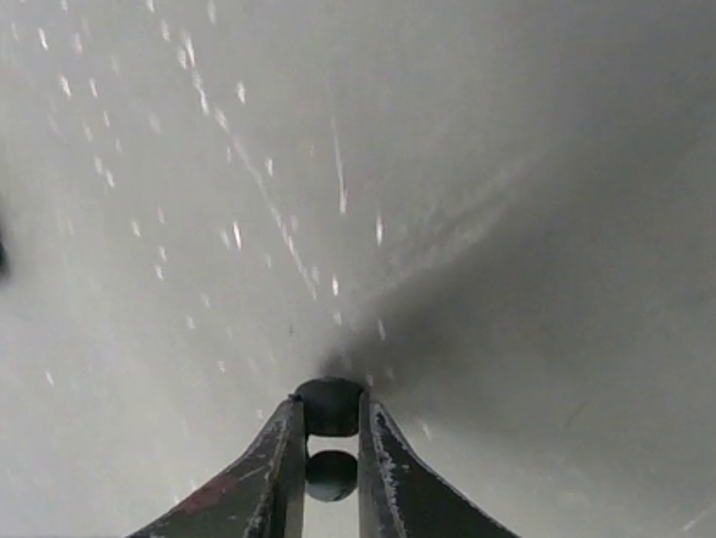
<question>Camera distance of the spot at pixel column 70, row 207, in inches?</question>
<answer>7.6 inches</answer>
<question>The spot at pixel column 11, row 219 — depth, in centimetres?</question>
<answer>21.6 centimetres</answer>
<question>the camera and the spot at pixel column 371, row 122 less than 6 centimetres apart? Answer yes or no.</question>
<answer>no</answer>
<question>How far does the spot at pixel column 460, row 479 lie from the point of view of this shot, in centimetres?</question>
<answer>14.8 centimetres</answer>
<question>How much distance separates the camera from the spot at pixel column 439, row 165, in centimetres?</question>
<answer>12.1 centimetres</answer>
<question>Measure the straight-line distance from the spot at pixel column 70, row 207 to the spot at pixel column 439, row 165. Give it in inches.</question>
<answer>4.7 inches</answer>
